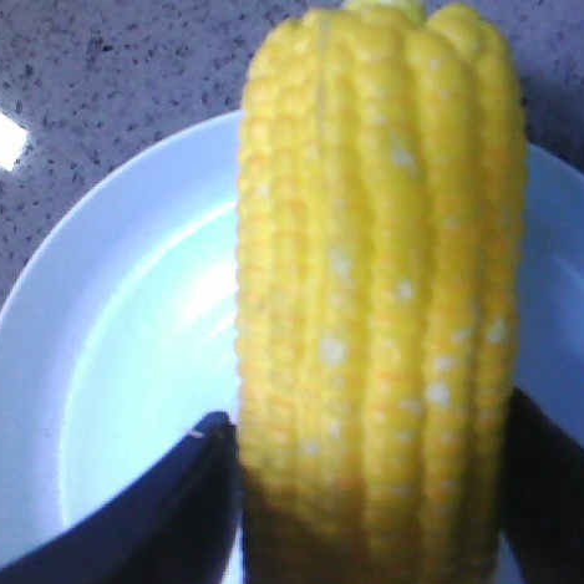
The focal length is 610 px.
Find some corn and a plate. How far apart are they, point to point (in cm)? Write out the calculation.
Corn: at (384, 152), depth ≈ 9.3 cm
Plate: at (110, 355), depth ≈ 16.8 cm
Gap in the image plane ≈ 8.1 cm
Depth gap = 16.8 − 9.3 = 7.5 cm
Total distance = √(gap in the image plane² + depth gap²) = √(8.1² + 7.5²) = 11.0 cm
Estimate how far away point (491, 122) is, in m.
0.10
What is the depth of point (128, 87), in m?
0.17
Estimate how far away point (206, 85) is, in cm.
16.6
